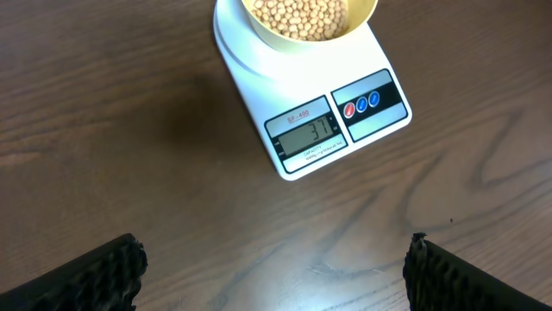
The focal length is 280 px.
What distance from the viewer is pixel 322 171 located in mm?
285

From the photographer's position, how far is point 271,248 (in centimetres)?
26.8

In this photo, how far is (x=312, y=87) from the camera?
274 millimetres

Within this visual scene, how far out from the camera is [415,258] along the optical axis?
0.095 metres

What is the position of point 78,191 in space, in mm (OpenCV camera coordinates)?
(-189, 34, 262)

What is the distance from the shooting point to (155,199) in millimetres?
267

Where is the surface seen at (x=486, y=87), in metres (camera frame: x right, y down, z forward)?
(0.239, -0.078, 0.317)

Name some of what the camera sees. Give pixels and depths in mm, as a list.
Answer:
- display [308,133]: 270 mm

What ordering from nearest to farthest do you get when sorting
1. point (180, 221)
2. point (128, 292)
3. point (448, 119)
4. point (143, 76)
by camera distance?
point (128, 292)
point (180, 221)
point (143, 76)
point (448, 119)

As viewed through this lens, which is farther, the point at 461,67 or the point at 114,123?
the point at 461,67

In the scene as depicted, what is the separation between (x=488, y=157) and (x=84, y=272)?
365 millimetres

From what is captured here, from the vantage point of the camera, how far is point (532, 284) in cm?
28.5

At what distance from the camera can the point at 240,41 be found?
0.260m

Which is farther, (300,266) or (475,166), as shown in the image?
(475,166)

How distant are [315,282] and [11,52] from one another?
37.8cm

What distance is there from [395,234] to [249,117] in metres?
0.189

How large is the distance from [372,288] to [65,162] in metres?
0.319

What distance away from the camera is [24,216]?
0.255m
